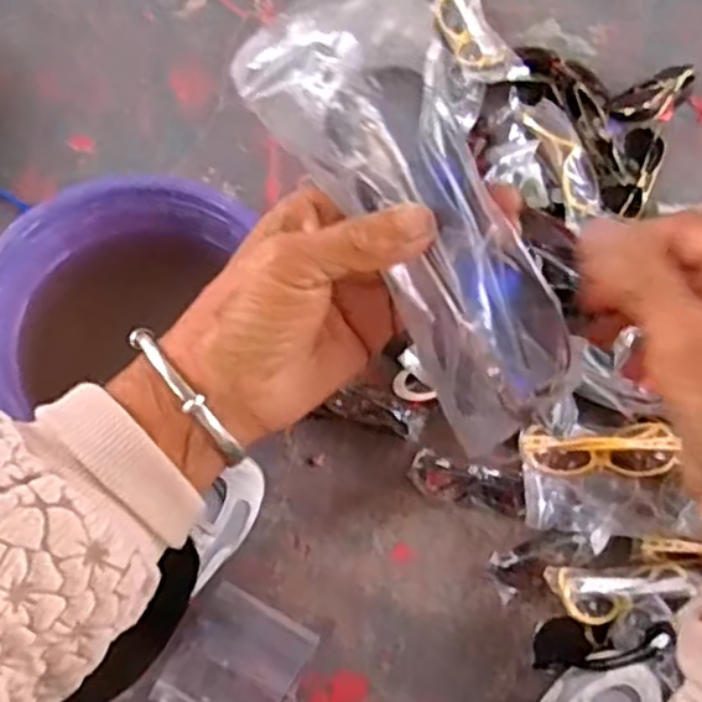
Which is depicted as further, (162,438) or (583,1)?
(583,1)

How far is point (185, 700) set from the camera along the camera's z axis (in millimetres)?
718

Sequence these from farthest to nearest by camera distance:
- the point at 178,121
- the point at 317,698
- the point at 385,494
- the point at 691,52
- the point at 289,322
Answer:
the point at 691,52
the point at 178,121
the point at 385,494
the point at 317,698
the point at 289,322

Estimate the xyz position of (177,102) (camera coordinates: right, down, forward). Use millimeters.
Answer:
(-196, -282, 913)

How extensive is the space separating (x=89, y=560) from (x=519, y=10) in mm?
976

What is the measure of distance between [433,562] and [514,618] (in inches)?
3.55

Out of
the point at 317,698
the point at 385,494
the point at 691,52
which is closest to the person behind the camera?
the point at 317,698

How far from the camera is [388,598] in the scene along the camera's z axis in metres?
0.76

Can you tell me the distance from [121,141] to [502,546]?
61.0 centimetres

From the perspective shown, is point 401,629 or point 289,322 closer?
point 289,322

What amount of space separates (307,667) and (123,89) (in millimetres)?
665

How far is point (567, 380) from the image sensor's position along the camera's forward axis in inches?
11.39

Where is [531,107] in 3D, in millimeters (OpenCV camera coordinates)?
(214, -288, 936)

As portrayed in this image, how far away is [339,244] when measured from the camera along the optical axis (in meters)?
0.28

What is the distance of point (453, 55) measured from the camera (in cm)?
97.6

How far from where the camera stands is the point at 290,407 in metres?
0.31

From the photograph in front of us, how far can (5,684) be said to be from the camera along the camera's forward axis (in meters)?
0.27

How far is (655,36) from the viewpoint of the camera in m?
1.04

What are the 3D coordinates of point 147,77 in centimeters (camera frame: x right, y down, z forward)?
(-23.4, -31.5, 92.8)

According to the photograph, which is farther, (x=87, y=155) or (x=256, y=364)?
(x=87, y=155)

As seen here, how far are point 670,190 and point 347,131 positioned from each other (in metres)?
0.76

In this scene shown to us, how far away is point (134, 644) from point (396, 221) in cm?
48.8

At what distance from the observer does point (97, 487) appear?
27.6 centimetres
